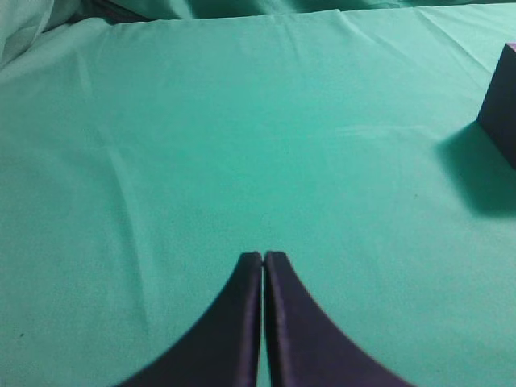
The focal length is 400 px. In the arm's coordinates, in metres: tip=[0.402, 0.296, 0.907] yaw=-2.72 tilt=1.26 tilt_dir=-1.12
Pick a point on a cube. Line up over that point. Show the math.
Cube: pixel (501, 104)
Where the gripper would land: below the image
Offset right in the image ≈ 0.206 m
Offset up in the image ≈ 0.246 m
Image right, in the arm's axes = (cos(yaw), sin(yaw)) = (cos(-2.72), sin(-2.72)) = (-0.912, -0.409)
Image up, in the arm's axes = (-sin(yaw), cos(yaw)) = (0.409, -0.912)
Move = offset right × image right + offset up × image up = 0.206 × (-0.912, -0.409) + 0.246 × (0.409, -0.912) = (-0.087, -0.309) m
Target = tip + move = (0.402, 0.296) + (-0.087, -0.309) = (0.315, -0.013) m
Length of the move = √((-0.087)² + (-0.309)²) = 0.321 m
Lined up before the move (within 0.02 m)? 0.321 ≥ 0.02, so no
